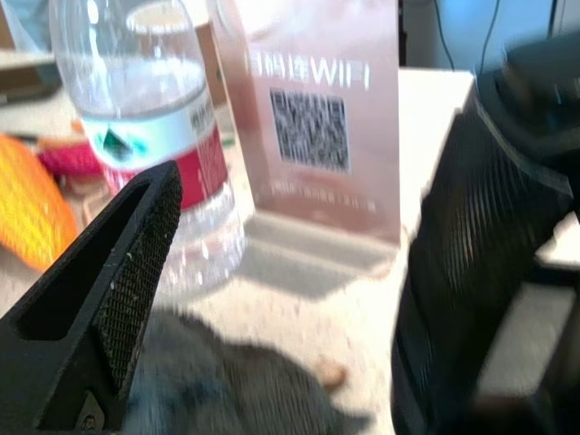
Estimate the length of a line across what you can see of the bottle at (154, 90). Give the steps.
True span ≈ 5.9 cm
Opposite edges: (78, 112), (205, 76)
Span in the image = sqrt((205 - 78)^2 + (112 - 76)^2) = 132 px
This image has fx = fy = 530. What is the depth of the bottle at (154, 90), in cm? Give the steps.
Depth = focal length * true span / span in the image = 530 * 5.9 / 132 = 23.7 cm
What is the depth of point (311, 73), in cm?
26.5
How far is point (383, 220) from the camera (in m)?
0.305
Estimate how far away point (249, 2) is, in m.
0.257
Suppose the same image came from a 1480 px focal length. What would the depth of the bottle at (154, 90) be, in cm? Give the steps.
Depth = focal length * true span / span in the image = 1480 * 5.9 / 132 = 66.2 cm
